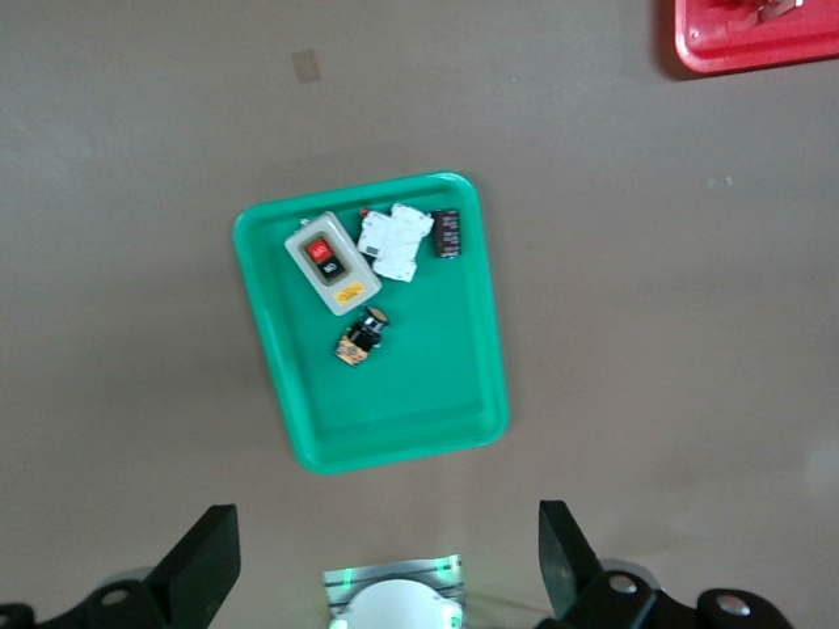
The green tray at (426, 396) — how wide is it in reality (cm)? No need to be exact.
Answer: I'd estimate 26 cm.
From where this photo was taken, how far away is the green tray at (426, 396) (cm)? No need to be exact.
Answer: Its depth is about 63 cm.
